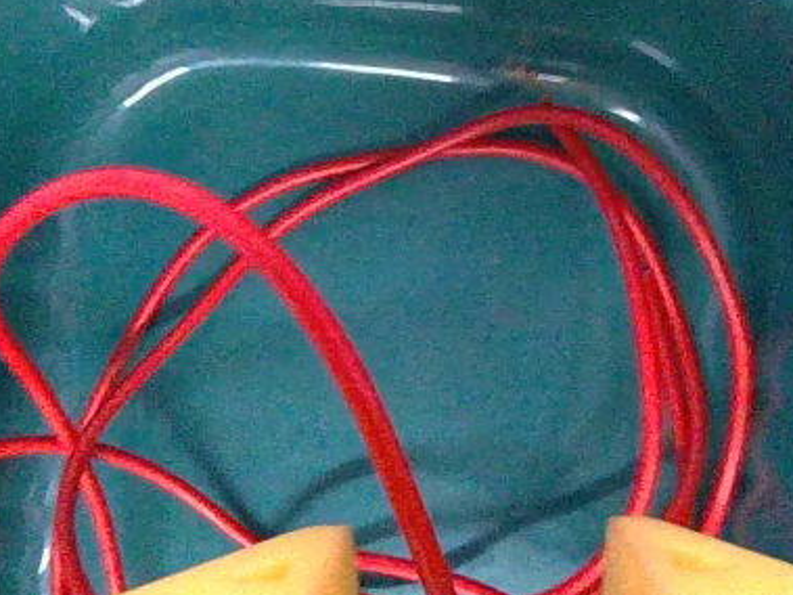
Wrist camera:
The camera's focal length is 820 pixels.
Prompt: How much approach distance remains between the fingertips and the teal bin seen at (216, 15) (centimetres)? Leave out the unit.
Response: 8.6

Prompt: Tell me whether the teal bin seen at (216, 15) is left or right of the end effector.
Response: left

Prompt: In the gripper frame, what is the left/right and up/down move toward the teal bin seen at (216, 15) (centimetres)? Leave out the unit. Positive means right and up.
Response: (-4.8, 4.7)

